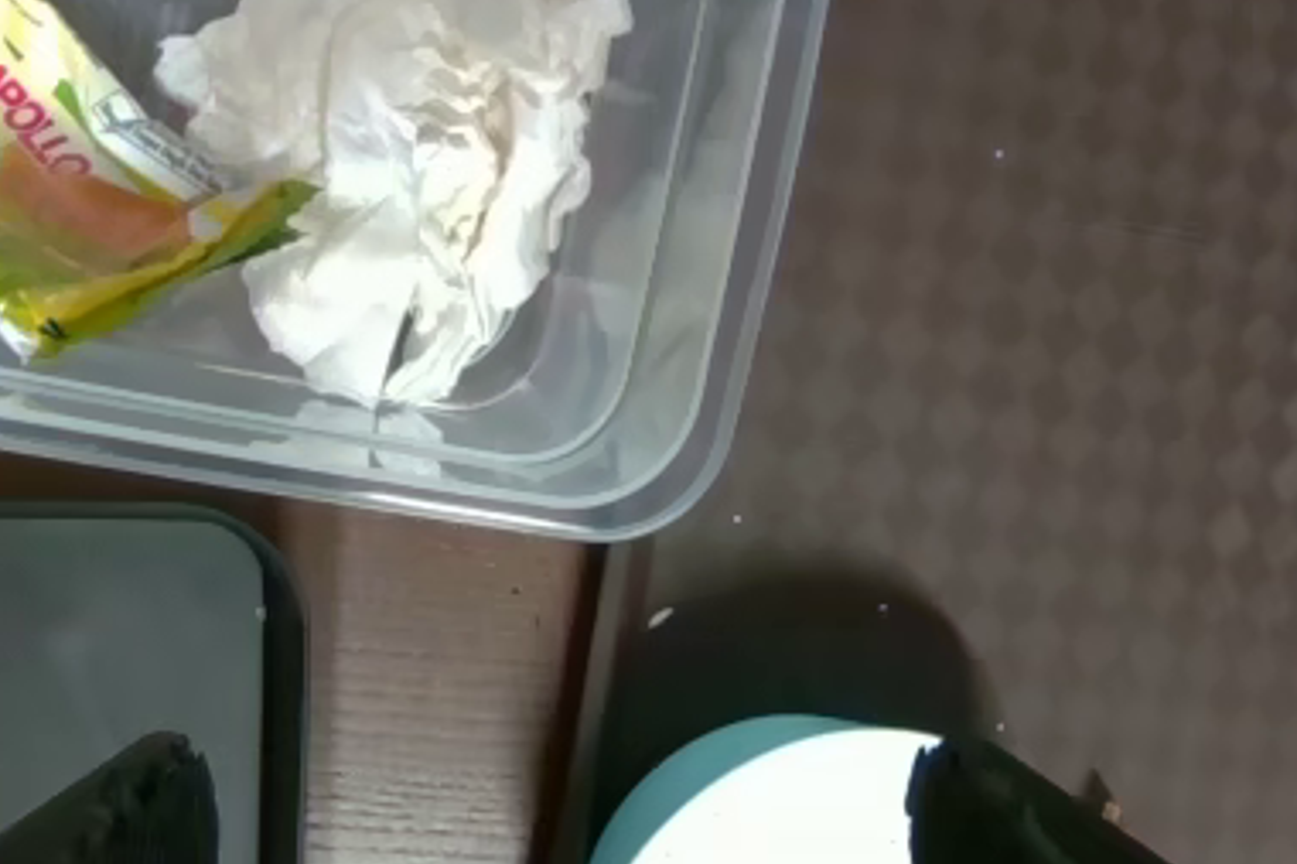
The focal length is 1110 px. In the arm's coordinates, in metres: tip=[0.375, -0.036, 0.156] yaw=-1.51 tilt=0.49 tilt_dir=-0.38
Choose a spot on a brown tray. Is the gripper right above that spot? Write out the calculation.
Brown tray: pixel (1199, 387)
Spot straight below the gripper: (391, 536)
Gap right in the image: about 0.214 m
Gap up in the image: about 0.037 m
Image right, in the arm's axes = (cos(yaw), sin(yaw)) = (cos(-1.51), sin(-1.51)) = (0.061, -0.998)
Image up, in the arm's axes = (-sin(yaw), cos(yaw)) = (0.998, 0.061)
Move = gap right * image right + gap up * image up = 0.214 * (0.061, -0.998) + 0.037 * (0.998, 0.061) = (0.050, -0.211) m
Target = tip + move = (0.375, -0.036) + (0.050, -0.211) = (0.425, -0.247) m
Distance to move = sqrt(0.050^2 + (-0.211)^2) = 0.217 m
Lined up (within 0.02 m)? 0.217 >= 0.02, so no
